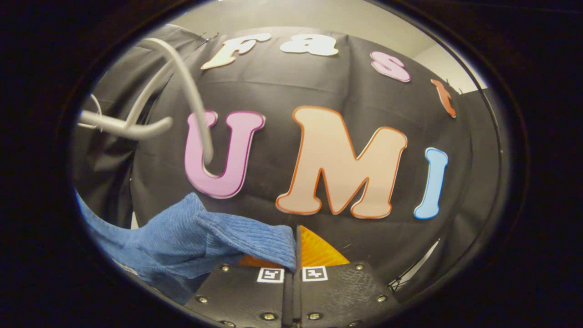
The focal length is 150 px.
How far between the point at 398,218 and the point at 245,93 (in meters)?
0.64

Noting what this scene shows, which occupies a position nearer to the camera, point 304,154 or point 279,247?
point 279,247

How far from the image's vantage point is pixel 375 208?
34.1cm

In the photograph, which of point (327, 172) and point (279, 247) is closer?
point (279, 247)

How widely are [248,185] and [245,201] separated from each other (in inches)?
2.02

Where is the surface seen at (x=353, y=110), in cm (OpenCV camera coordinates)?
(17.0, -18.1, 35.3)

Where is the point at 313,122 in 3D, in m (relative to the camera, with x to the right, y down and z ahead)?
(0.052, -0.125, 0.340)

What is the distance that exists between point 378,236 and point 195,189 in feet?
1.96

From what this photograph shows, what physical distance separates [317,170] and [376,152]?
171 mm

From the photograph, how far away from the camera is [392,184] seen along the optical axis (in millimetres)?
338

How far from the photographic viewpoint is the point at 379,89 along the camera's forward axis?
0.36 metres

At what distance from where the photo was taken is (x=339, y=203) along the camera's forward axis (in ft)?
1.12

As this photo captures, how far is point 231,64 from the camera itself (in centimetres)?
39.7

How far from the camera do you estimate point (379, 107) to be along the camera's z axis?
35.3cm

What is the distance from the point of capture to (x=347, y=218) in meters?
0.34

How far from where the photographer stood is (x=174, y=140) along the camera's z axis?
383 mm
